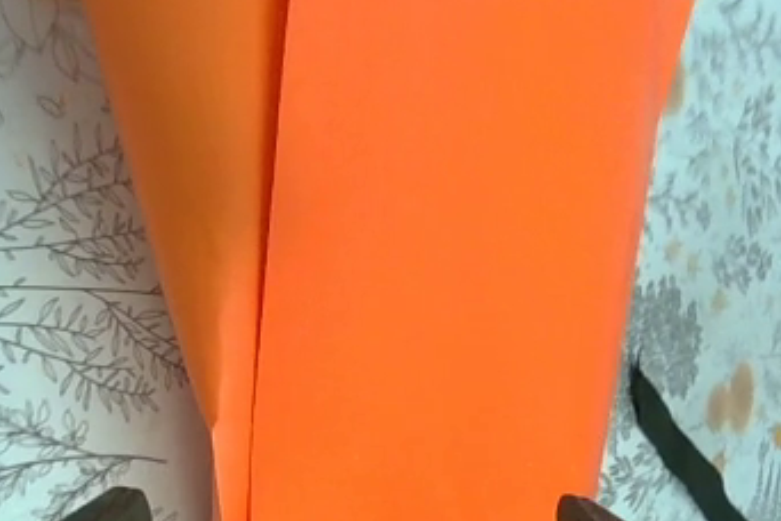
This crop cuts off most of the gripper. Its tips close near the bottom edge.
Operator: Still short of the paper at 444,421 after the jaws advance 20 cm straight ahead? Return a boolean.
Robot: false
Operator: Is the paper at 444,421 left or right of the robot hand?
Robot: right
